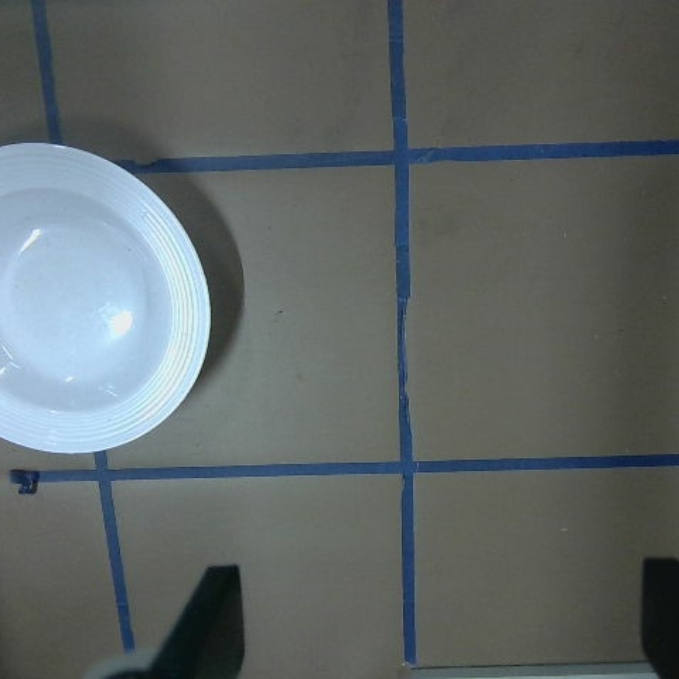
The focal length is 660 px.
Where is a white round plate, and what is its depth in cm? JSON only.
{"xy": [187, 326], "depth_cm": 47.3}
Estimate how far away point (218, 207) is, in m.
0.480
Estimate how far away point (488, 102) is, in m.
0.460
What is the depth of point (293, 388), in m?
0.512
